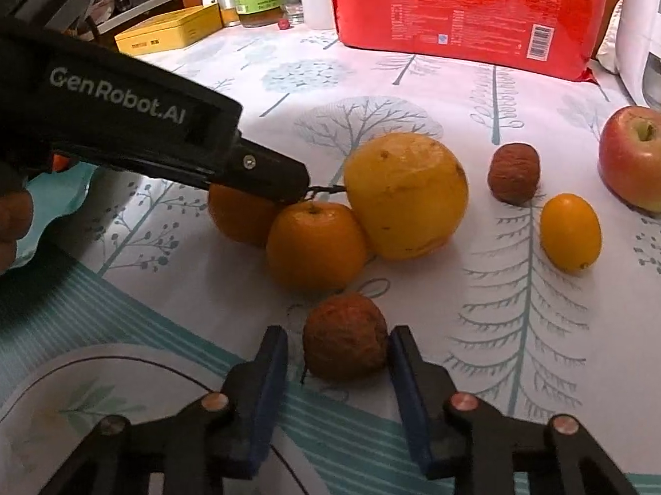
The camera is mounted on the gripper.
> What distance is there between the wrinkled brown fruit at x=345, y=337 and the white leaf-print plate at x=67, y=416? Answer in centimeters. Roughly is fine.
The distance from the wrinkled brown fruit at x=345, y=337 to the white leaf-print plate at x=67, y=416 is 14 cm.
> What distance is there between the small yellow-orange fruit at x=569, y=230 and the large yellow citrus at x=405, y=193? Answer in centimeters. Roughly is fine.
The distance from the small yellow-orange fruit at x=569, y=230 to the large yellow citrus at x=405, y=193 is 8 cm.
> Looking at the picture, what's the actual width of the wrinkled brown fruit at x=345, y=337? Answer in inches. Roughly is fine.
A gripper closing on the wrinkled brown fruit at x=345, y=337 needs an opening of about 1 in.
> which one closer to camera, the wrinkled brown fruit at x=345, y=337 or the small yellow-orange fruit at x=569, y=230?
Of the two, the wrinkled brown fruit at x=345, y=337 and the small yellow-orange fruit at x=569, y=230, the one nearest the camera is the wrinkled brown fruit.
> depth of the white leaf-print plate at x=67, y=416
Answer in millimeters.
The white leaf-print plate at x=67, y=416 lies at roughly 109 mm from the camera.
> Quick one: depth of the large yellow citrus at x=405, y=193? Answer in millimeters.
The distance from the camera to the large yellow citrus at x=405, y=193 is 122 mm.
